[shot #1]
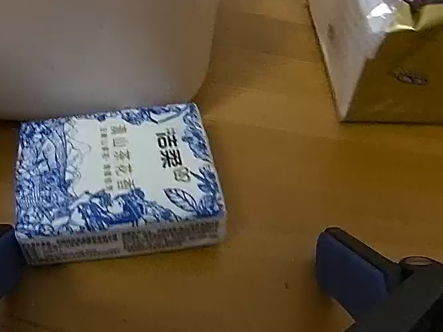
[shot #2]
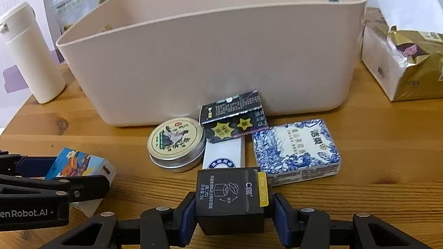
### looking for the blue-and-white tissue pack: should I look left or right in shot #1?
left

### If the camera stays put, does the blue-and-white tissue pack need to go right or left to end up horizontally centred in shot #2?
left

